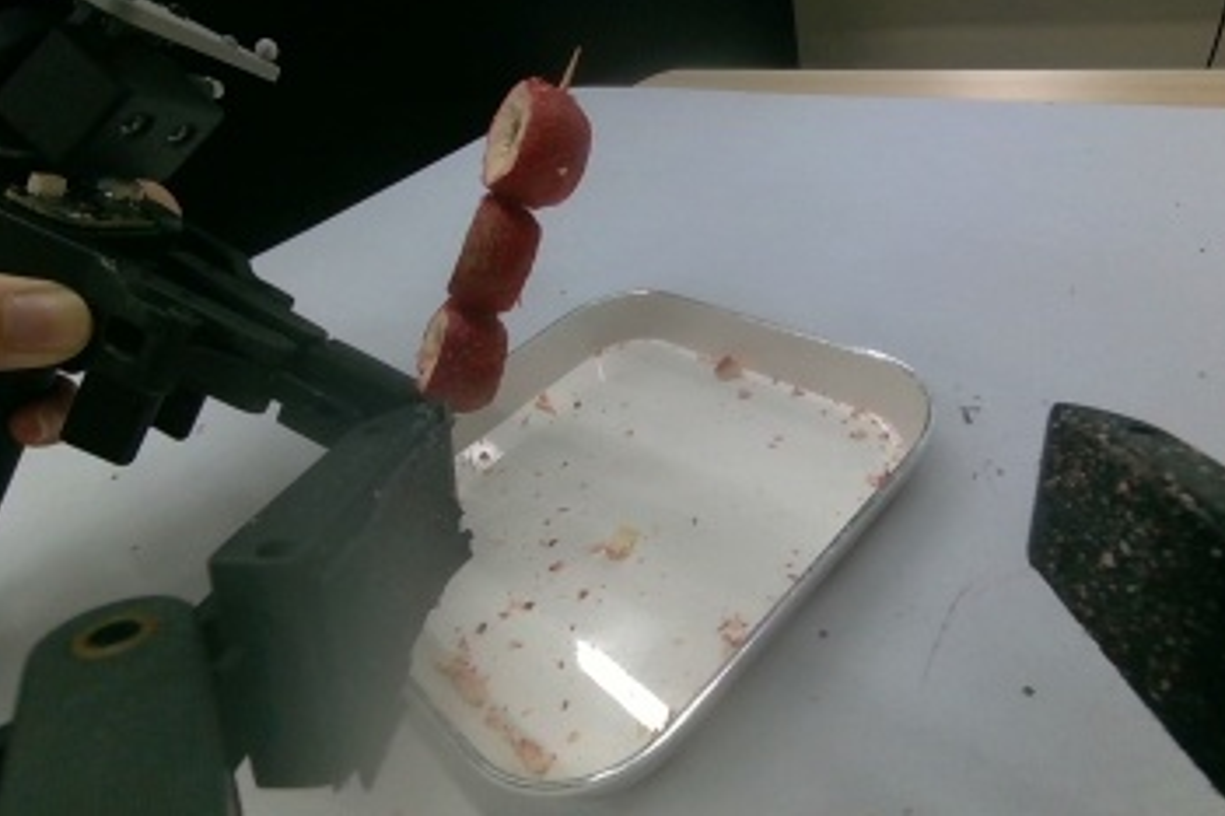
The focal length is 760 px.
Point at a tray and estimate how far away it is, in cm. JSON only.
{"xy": [687, 453], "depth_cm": 23.3}
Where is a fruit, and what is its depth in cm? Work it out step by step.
Location: (498, 253)
Edges: (478, 309), (514, 206)
Apparent size = sqrt((514 - 478)^2 + (309 - 206)^2) = 109 px
True size: about 2.7 cm
Depth = focal length * true size / apparent size = 760 * 2.7 / 109 = 18.8 cm
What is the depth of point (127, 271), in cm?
17.6
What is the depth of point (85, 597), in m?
0.26
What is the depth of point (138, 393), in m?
0.19
